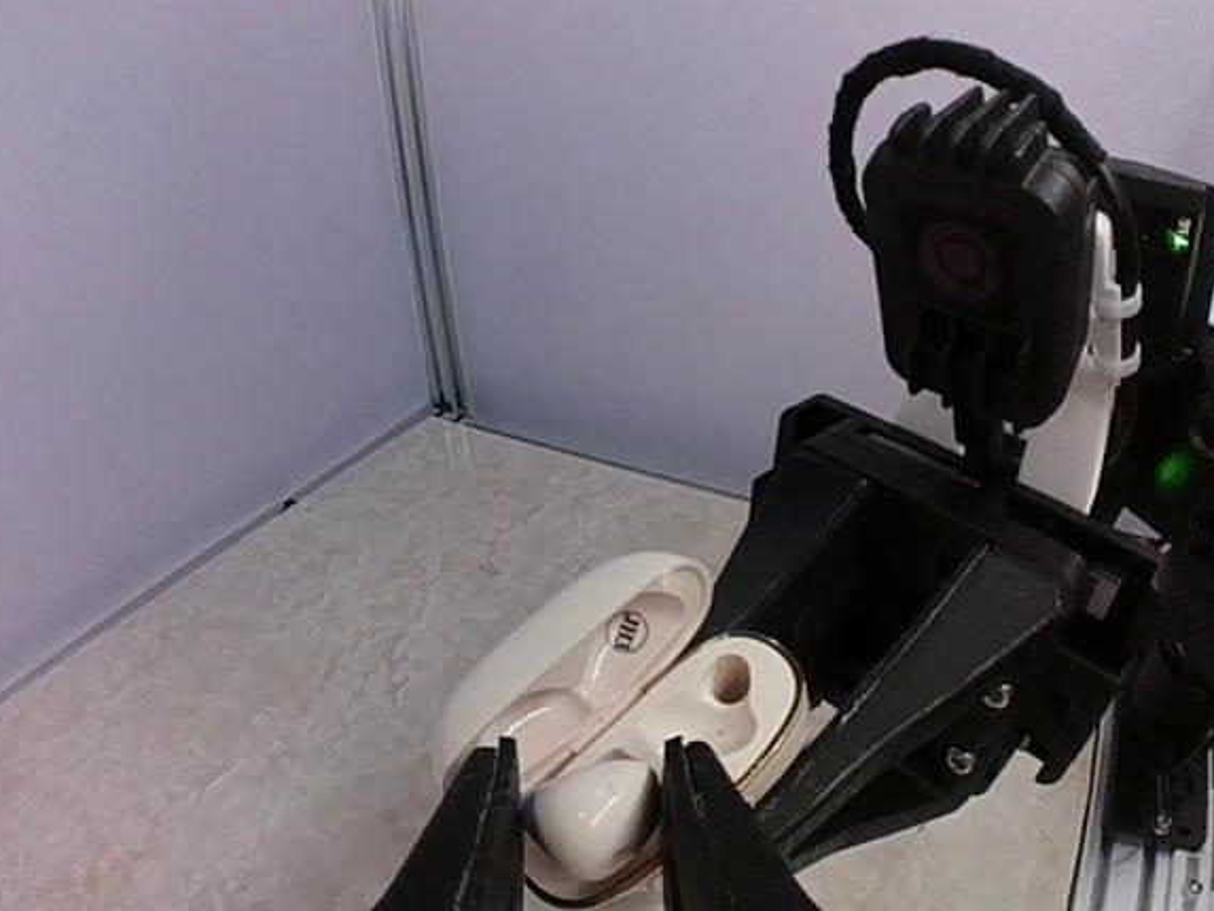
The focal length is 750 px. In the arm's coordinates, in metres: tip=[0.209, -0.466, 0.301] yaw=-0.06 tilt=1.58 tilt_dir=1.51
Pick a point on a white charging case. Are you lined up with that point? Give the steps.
White charging case: at (594, 683)
Spot straight below the gripper: (590, 781)
Error right in the picture ≈ 0.001 m
Error up in the picture ≈ 0.016 m
Picture right, in the arm's axes = (cos(yaw), sin(yaw)) = (cos(-0.06), sin(-0.06)) = (0.998, -0.060)
Picture up, in the arm's axes = (-sin(yaw), cos(yaw)) = (0.060, 0.998)
Move = error right * picture right + error up * picture up = 0.001 * (0.998, -0.060) + 0.016 * (0.060, 0.998) = (0.002, 0.016) m
New position = tip + move = (0.209, -0.466) + (0.002, 0.016) = (0.211, -0.450) m
Distance to move = sqrt(0.002^2 + 0.016^2) = 0.016 m
Lined up (within 0.02 m)? 0.016 < 0.02, so yes
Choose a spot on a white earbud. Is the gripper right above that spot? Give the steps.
White earbud: at (590, 816)
Spot straight below the gripper: (590, 781)
Error right in the picture ≈ -0.001 m
Error up in the picture ≈ -0.006 m
Picture right, in the arm's axes = (cos(yaw), sin(yaw)) = (cos(-0.06), sin(-0.06)) = (0.998, -0.060)
Picture up, in the arm's axes = (-sin(yaw), cos(yaw)) = (0.060, 0.998)
Move = error right * picture right + error up * picture up = -0.001 * (0.998, -0.060) + (-0.006) * (0.060, 0.998) = (-0.001, -0.006) m
New position = tip + move = (0.209, -0.466) + (-0.001, -0.006) = (0.208, -0.472) m
Distance to move = sqrt((-0.001)^2 + (-0.006)^2) = 0.006 m
Lined up (within 0.02 m)? 0.006 < 0.02, so yes
